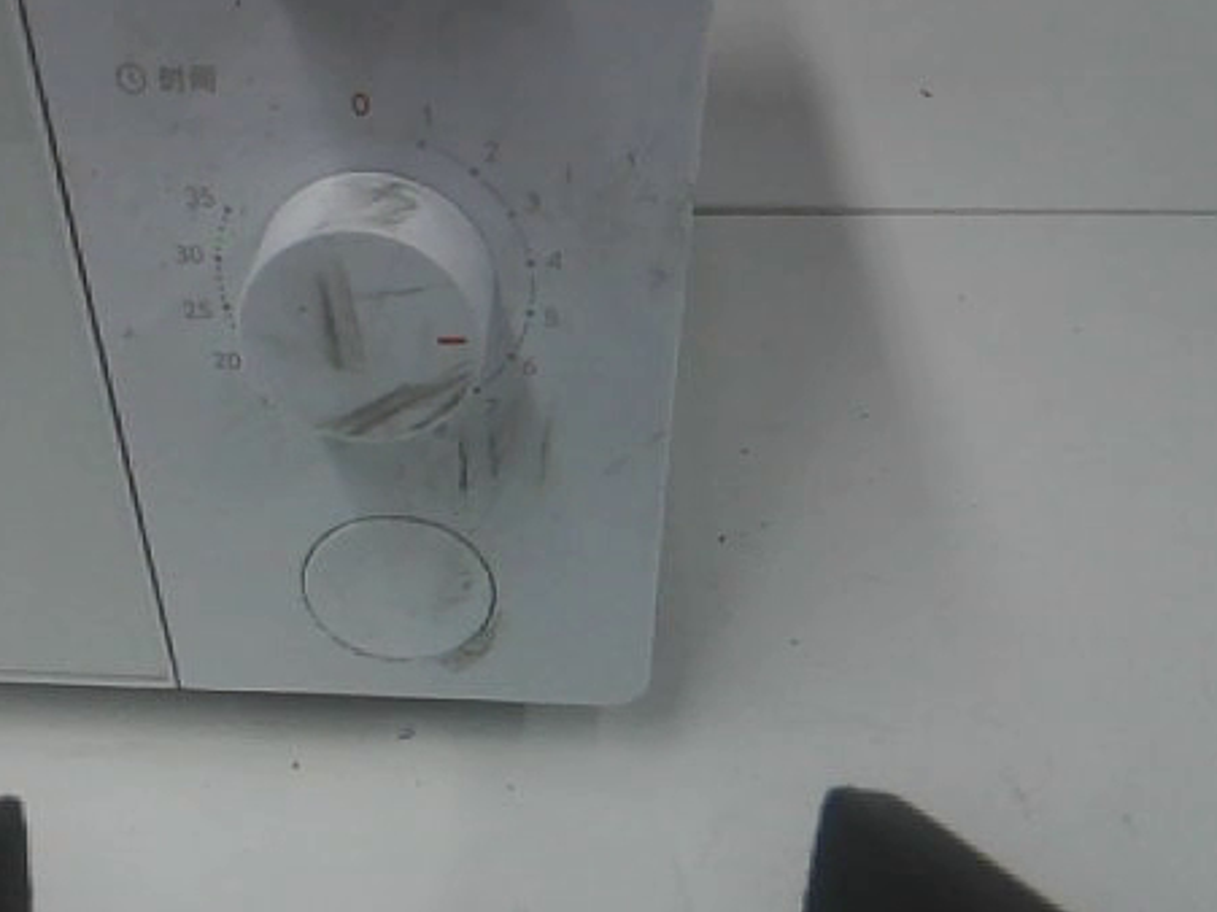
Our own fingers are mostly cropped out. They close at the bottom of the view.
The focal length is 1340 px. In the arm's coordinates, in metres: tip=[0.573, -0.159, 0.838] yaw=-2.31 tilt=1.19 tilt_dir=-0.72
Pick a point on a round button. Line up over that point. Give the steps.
Round button: pixel (398, 586)
Going straight down, the gripper lands: below the picture
Gap right in the picture ≈ -0.003 m
Gap up in the picture ≈ 0.108 m
Picture right, in the arm's axes = (cos(yaw), sin(yaw)) = (cos(-2.31), sin(-2.31)) = (-0.674, -0.739)
Picture up, in the arm's axes = (-sin(yaw), cos(yaw)) = (0.739, -0.674)
Move = gap right × picture right + gap up × picture up = -0.003 × (-0.674, -0.739) + 0.108 × (0.739, -0.674) = (0.082, -0.071) m
Goal = tip + move = (0.573, -0.159) + (0.082, -0.071) = (0.655, -0.230) m
Length of the move = √(0.082² + (-0.071)²) = 0.108 m
Lined up already (within 0.02 m)? 0.108 ≥ 0.02, so no
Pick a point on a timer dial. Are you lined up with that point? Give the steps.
Timer dial: pixel (360, 303)
Going straight down, the gripper lands: below the picture
Gap right in the picture ≈ -0.007 m
Gap up in the picture ≈ 0.097 m
Picture right, in the arm's axes = (cos(yaw), sin(yaw)) = (cos(-2.31), sin(-2.31)) = (-0.674, -0.739)
Picture up, in the arm's axes = (-sin(yaw), cos(yaw)) = (0.739, -0.674)
Move = gap right × picture right + gap up × picture up = -0.007 × (-0.674, -0.739) + 0.097 × (0.739, -0.674) = (0.076, -0.060) m
Goal = tip + move = (0.573, -0.159) + (0.076, -0.060) = (0.649, -0.219) m
Length of the move = √(0.076² + (-0.060)²) = 0.097 m
Lined up (within 0.02 m)? 0.097 ≥ 0.02, so no
